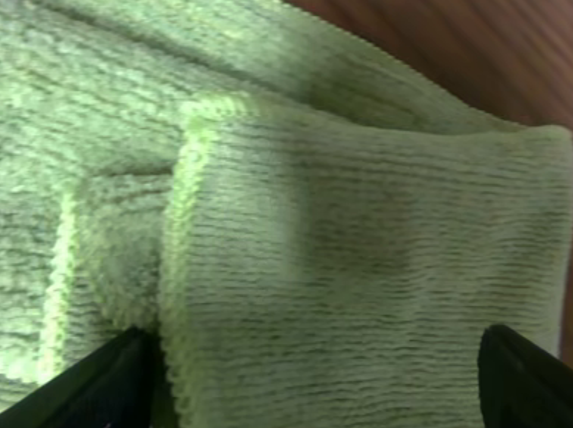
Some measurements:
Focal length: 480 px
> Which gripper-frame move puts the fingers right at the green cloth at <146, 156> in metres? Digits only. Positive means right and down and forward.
-0.036, -0.034, 0.027
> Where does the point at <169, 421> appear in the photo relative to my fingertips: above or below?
below
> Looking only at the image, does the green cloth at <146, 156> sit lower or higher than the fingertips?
higher
